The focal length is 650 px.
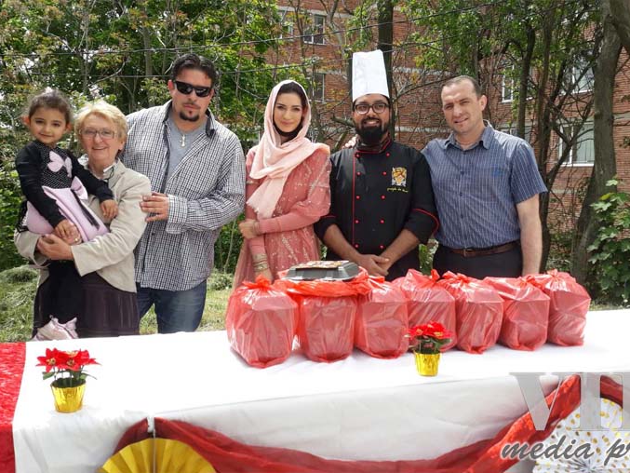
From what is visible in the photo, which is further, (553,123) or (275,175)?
(553,123)

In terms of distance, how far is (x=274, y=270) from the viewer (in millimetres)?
2825

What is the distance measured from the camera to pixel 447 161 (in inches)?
115

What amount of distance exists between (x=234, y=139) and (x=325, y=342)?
134cm

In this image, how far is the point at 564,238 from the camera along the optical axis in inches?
436

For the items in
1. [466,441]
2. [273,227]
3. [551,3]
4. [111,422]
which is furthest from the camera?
[551,3]

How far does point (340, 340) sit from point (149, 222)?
1.28 meters

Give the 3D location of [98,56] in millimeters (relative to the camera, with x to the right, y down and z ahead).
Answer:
(-3531, -2932, 10531)

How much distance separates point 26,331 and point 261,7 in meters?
6.76

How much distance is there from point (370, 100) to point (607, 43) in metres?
6.23

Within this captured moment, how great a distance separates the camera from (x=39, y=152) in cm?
234

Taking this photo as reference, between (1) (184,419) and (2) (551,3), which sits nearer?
(1) (184,419)

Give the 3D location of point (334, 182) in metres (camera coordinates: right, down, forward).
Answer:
(0.09, -0.25, 2.98)

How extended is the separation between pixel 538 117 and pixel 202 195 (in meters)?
8.48

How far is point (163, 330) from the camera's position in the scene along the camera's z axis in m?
2.90

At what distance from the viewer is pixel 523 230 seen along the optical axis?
9.27 feet

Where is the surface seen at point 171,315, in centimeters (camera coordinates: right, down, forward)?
(-63, 35, 286)

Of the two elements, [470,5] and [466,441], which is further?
[470,5]

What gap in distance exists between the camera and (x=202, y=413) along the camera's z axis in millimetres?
1462

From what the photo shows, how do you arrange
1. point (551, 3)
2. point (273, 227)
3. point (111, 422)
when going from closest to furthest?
point (111, 422) < point (273, 227) < point (551, 3)

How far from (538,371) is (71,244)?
1.58 metres

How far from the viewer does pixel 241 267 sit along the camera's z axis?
2909mm

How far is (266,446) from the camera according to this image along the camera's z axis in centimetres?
151
